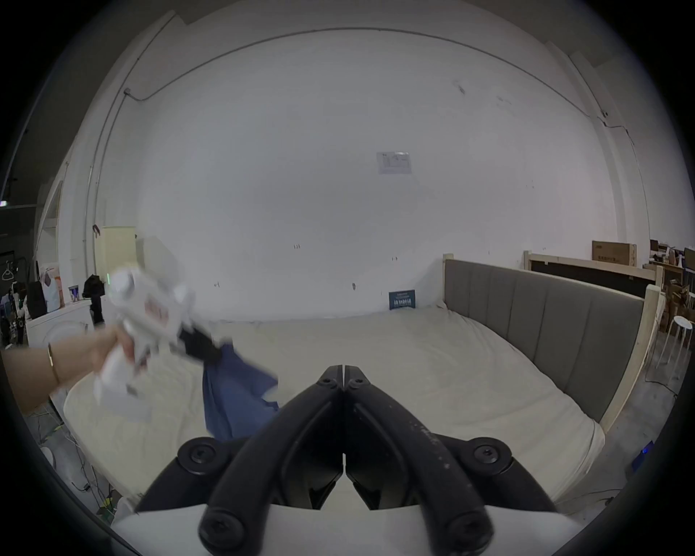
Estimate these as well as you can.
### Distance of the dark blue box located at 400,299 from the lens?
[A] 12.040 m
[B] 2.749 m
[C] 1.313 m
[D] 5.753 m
C

